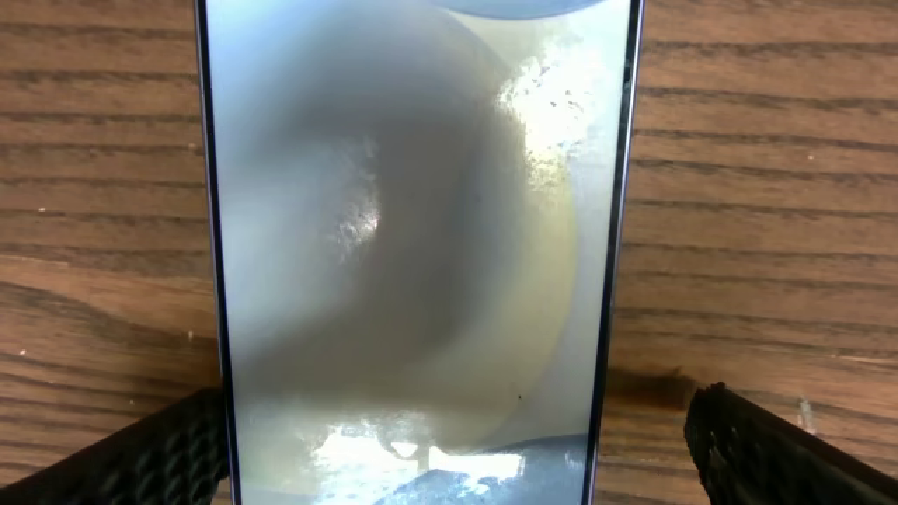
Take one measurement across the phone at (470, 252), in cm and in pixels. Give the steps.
Physical size ≈ 8.2 cm
Edges: (213, 252), (616, 252)
Apparent size = 616 - 213 = 403 px
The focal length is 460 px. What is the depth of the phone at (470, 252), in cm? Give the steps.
Depth = focal length * physical size / apparent size = 460 * 8.2 / 403 = 9.4 cm
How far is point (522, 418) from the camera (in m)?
0.100
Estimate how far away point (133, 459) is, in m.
0.069
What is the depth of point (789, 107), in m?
0.090
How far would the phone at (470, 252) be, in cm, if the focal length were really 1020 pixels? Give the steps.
Depth = focal length * physical size / apparent size = 1020 * 8.2 / 403 = 20.8 cm
